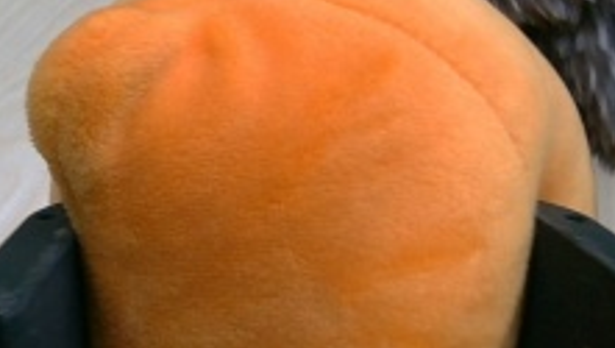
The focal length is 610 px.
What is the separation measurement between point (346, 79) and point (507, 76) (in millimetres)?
23

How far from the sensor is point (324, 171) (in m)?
0.07

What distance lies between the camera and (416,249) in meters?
0.07

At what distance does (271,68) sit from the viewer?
0.08 metres

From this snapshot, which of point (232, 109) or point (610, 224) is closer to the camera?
point (232, 109)

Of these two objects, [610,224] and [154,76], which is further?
[610,224]

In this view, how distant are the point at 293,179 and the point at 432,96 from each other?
0.02 meters

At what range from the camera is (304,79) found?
0.251ft

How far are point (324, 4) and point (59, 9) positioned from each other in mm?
212

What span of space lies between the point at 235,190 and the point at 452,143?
2.7 centimetres

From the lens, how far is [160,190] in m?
0.07

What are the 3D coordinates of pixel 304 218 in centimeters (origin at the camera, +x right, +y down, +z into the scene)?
(-0.1, 0.5, 7.4)

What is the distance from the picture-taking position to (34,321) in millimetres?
67

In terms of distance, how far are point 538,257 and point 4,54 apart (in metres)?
0.22

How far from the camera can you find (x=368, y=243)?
7.4cm

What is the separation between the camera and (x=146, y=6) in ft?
0.28

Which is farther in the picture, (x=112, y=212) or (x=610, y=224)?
(x=610, y=224)

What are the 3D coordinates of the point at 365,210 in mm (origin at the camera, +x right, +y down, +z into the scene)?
(7, 4, 74)

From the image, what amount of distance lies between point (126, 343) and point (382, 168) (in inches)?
1.63

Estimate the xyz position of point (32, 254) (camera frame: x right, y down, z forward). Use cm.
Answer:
(-3.5, 1.0, 7.4)

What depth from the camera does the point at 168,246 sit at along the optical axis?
76 mm
